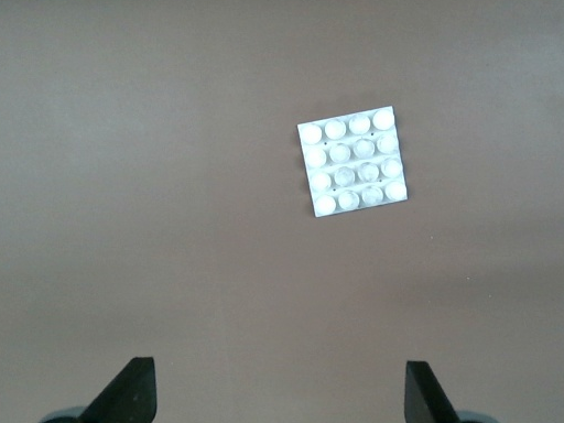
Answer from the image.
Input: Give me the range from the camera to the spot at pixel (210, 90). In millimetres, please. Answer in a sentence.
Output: The spot at pixel (210, 90) appears at a camera distance of 576 millimetres.
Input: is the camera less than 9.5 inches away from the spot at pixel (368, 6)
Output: no
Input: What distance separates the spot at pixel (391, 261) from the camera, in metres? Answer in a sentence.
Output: The spot at pixel (391, 261) lies at roughly 0.59 metres from the camera.
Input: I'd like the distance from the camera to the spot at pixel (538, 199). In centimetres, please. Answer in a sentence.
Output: The spot at pixel (538, 199) sits 56 centimetres from the camera.
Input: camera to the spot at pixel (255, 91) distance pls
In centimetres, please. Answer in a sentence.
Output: Along the camera's viewing axis, the spot at pixel (255, 91) is 57 centimetres out.
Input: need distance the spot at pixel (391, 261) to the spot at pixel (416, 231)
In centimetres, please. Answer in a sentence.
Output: The spot at pixel (391, 261) and the spot at pixel (416, 231) sit about 5 centimetres from each other.
